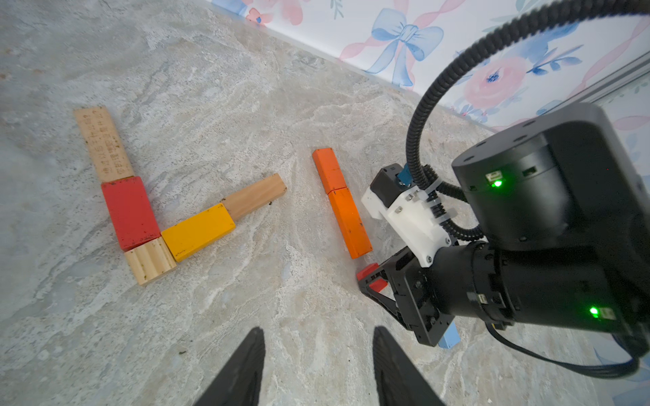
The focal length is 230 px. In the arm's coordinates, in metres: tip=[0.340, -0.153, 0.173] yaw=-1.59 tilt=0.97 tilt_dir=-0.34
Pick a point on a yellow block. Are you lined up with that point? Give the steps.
Yellow block: at (193, 234)
Going straight down, the gripper lands at: (253, 325)
Gap right in the picture ≈ -0.068 m
Gap up in the picture ≈ 0.075 m
Picture right, in the arm's axes = (cos(yaw), sin(yaw)) = (cos(-1.59), sin(-1.59)) = (-0.019, -1.000)
Picture up, in the arm's axes = (-sin(yaw), cos(yaw)) = (1.000, -0.019)
Move = gap right * picture right + gap up * picture up = -0.068 * (-0.019, -1.000) + 0.075 * (1.000, -0.019) = (0.076, 0.067) m
Goal = tip + move = (0.340, -0.153) + (0.076, 0.067) = (0.416, -0.086) m
Length of the move = sqrt(0.076^2 + 0.067^2) = 0.101 m
Lined up (within 0.02 m)? 0.101 >= 0.02, so no
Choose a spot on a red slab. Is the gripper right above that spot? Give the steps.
Red slab: at (125, 193)
Going straight down, the gripper lands at: (253, 325)
Gap right in the picture ≈ -0.129 m
Gap up in the picture ≈ 0.103 m
Picture right, in the arm's axes = (cos(yaw), sin(yaw)) = (cos(-1.59), sin(-1.59)) = (-0.019, -1.000)
Picture up, in the arm's axes = (-sin(yaw), cos(yaw)) = (1.000, -0.019)
Move = gap right * picture right + gap up * picture up = -0.129 * (-0.019, -1.000) + 0.103 * (1.000, -0.019) = (0.105, 0.127) m
Goal = tip + move = (0.340, -0.153) + (0.105, 0.127) = (0.445, -0.026) m
Length of the move = sqrt(0.105^2 + 0.127^2) = 0.165 m
Lined up (within 0.02 m)? 0.165 >= 0.02, so no
